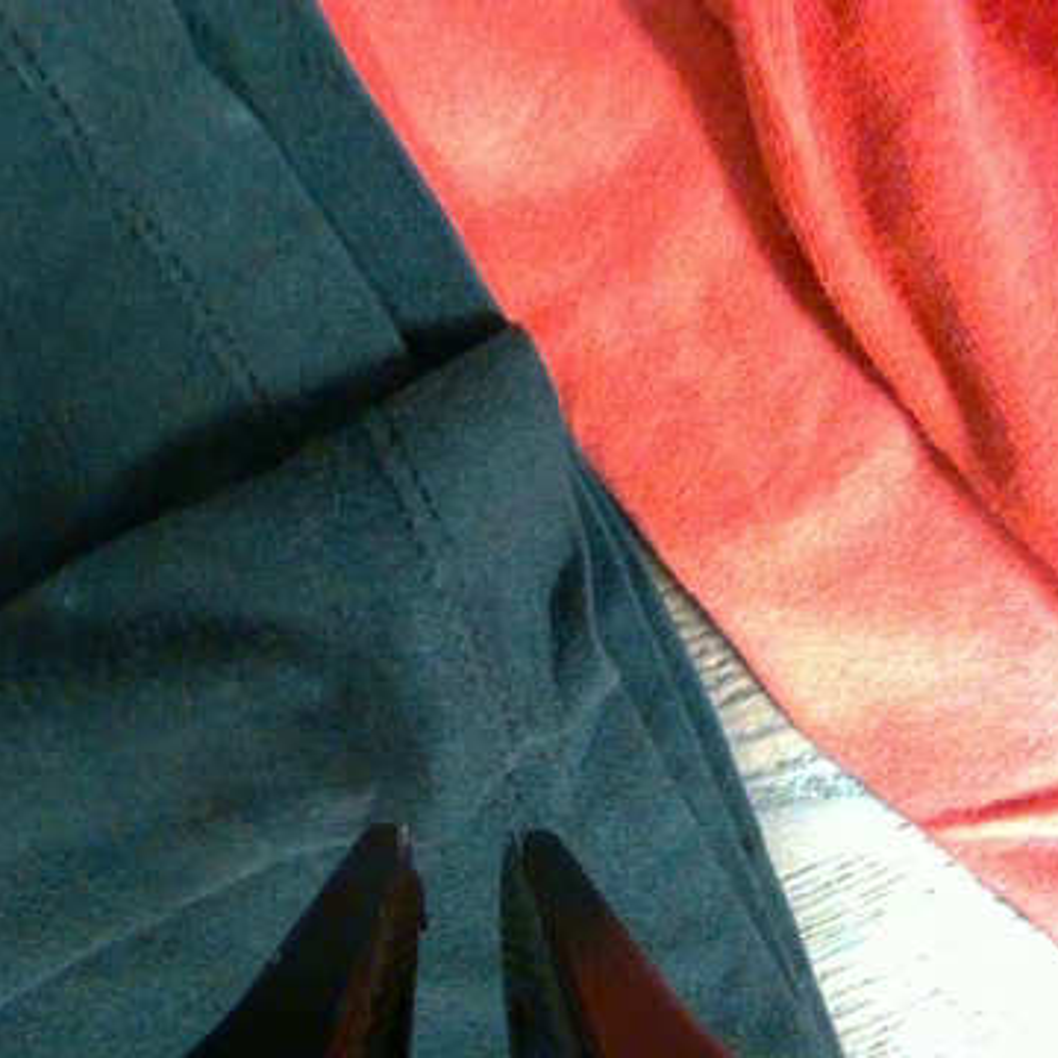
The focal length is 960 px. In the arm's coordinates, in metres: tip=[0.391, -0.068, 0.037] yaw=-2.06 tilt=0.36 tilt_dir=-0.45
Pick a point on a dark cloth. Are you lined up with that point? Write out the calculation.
Dark cloth: at (89, 574)
Where the gripper would land: (458, 788)
Offset right in the image ~ -0.047 m
Offset up in the image ~ 0.027 m
Image right, in the arm's axes = (cos(yaw), sin(yaw)) = (cos(-2.06), sin(-2.06)) = (-0.470, -0.883)
Image up, in the arm's axes = (-sin(yaw), cos(yaw)) = (0.883, -0.470)
Move = offset right * image right + offset up * image up = -0.047 * (-0.470, -0.883) + 0.027 * (0.883, -0.470) = (0.046, 0.029) m
Goal = tip + move = (0.391, -0.068) + (0.046, 0.029) = (0.437, -0.039) m
Length of the move = sqrt(0.046**2 + 0.029**2) = 0.054 m
Lined up (within 0.02 m)? 0.054 >= 0.02, so no
